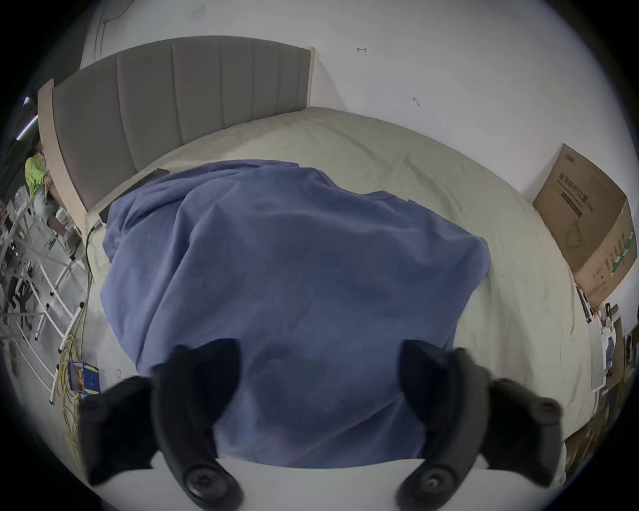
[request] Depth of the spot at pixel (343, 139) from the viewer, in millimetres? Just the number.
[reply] 432
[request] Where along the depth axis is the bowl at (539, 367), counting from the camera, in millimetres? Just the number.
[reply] Bowl not visible.
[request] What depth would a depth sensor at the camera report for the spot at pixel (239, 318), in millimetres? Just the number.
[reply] 120
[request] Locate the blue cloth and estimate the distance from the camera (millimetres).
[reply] (294, 258), 155 mm
